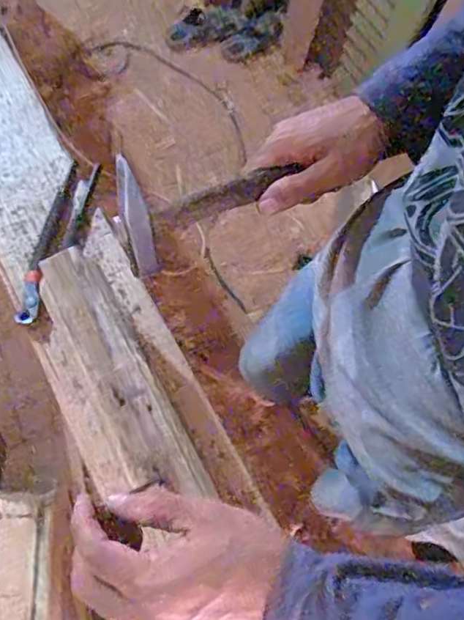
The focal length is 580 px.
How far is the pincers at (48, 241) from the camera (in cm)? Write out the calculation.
Edge pixels: (94, 164), (26, 326)
Real size ≈ 21.0 cm
Size in the image = √((94 − 26)² + (326 − 164)²) = 176 px
Depth = focal length × real size / size in the image = 580 × 21.0 / 176 = 69.2 cm
